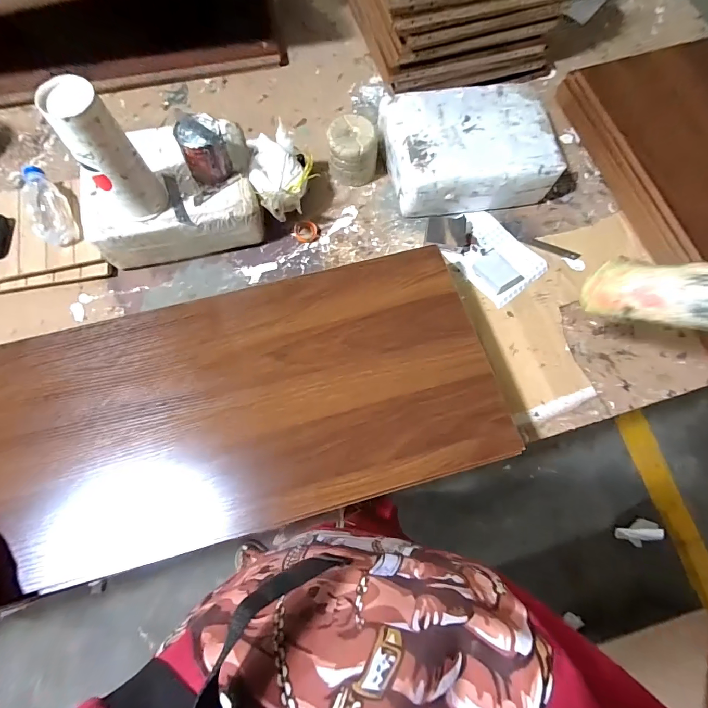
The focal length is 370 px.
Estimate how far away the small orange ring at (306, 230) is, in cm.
67.0
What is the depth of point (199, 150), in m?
0.53
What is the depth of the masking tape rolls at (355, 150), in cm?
67.7
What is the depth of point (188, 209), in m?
0.58
